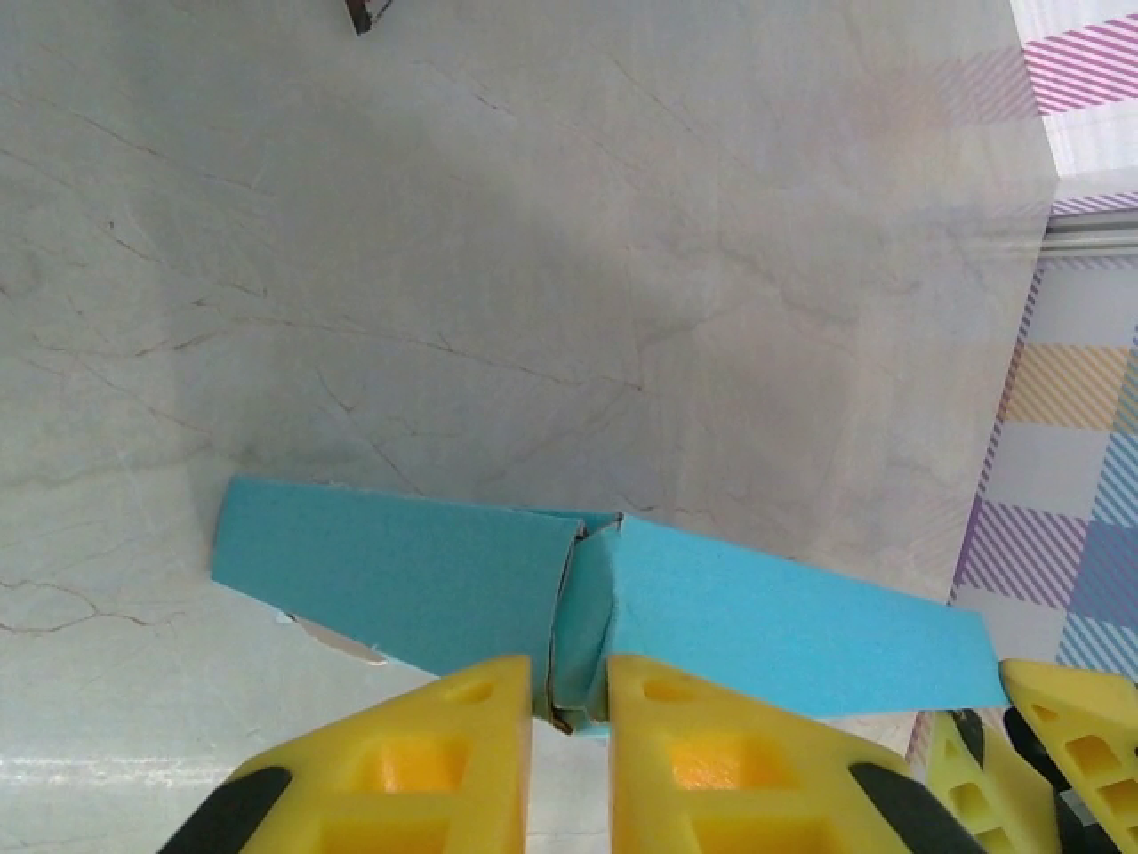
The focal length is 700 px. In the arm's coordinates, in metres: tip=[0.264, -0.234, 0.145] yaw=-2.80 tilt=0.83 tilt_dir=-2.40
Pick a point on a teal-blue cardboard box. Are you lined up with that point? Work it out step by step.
Teal-blue cardboard box: pixel (408, 579)
Going straight down, the gripper lands at: (227, 515)
Offset right in the image ≈ 0.009 m
Offset up in the image ≈ -0.001 m
Image right, in the arm's axes = (cos(yaw), sin(yaw)) = (cos(-2.80), sin(-2.80)) = (-0.942, -0.335)
Image up, in the arm's axes = (-sin(yaw), cos(yaw)) = (0.335, -0.942)
Move = offset right × image right + offset up × image up = 0.009 × (-0.942, -0.335) + (-0.001) × (0.335, -0.942) = (-0.009, -0.002) m
New position = tip + move = (0.264, -0.234) + (-0.009, -0.002) = (0.255, -0.236) m
Distance to move = √((-0.009)² + (-0.002)²) = 0.009 m
Lined up (within 0.02 m)? 0.009 < 0.02, so yes
